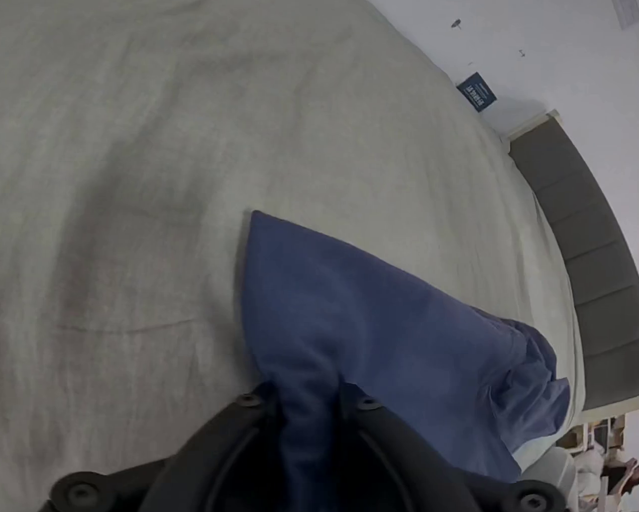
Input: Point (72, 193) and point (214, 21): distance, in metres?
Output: 0.165
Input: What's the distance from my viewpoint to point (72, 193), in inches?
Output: 2.9
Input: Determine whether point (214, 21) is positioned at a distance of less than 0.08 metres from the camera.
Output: No.
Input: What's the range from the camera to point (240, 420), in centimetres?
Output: 7.5
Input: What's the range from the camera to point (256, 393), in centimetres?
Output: 9.2
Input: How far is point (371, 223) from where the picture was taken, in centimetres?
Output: 17.7
